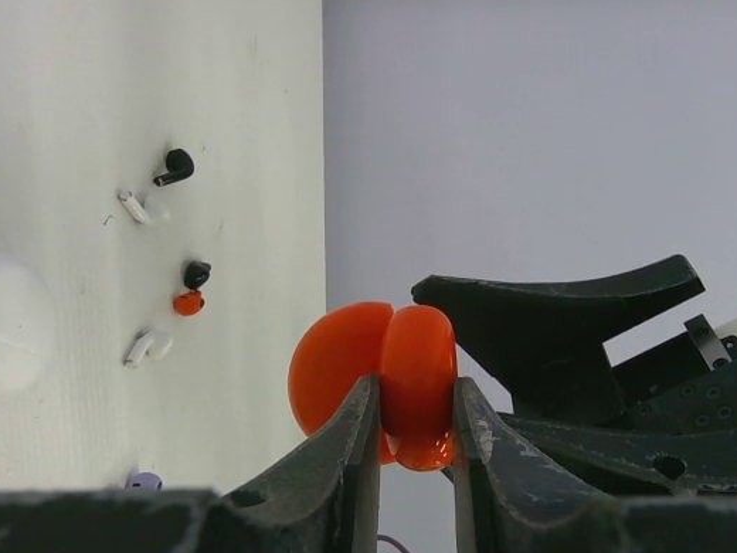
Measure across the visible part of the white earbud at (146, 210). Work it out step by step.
True span ≈ 2.5 cm
Endpoints: (123, 190), (159, 222)
Span in the image = √((159 − 123)² + (222 − 190)²) = 48 px
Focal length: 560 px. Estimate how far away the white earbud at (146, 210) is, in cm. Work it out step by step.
Depth = focal length × true span ÷ span in the image = 560 × 2.5 ÷ 48 = 29.2 cm
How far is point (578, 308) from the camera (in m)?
0.234
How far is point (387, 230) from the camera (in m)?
0.821
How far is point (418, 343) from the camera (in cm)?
14.1
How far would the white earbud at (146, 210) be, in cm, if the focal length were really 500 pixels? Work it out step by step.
Depth = focal length × true span ÷ span in the image = 500 × 2.5 ÷ 48 = 26.0 cm
